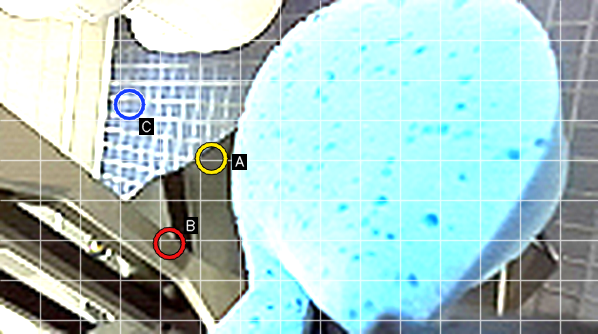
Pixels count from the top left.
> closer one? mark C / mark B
mark B
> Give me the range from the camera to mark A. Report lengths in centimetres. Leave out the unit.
55.1
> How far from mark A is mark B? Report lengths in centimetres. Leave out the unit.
27.1
